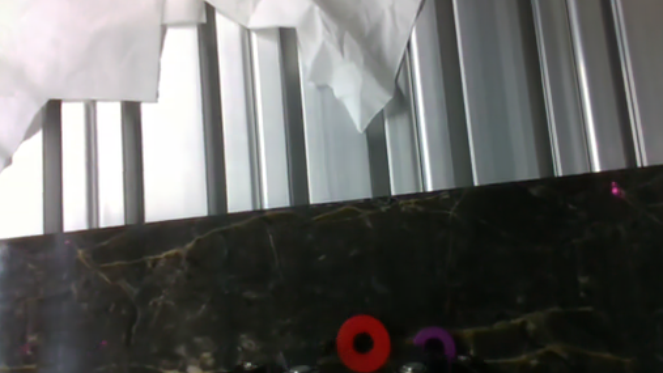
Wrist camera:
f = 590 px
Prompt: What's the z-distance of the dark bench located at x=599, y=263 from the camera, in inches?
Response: 10 inches or so.

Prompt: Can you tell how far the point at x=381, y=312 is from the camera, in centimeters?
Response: Estimated at 27 centimeters.

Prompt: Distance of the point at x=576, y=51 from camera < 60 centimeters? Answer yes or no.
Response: Yes.

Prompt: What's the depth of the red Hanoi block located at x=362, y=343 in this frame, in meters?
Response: Approximately 0.26 meters.

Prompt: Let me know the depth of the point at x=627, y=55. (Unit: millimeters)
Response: Looks like 278 millimeters.

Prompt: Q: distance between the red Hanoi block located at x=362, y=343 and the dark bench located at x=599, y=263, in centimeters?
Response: My estimate is 11 centimeters.

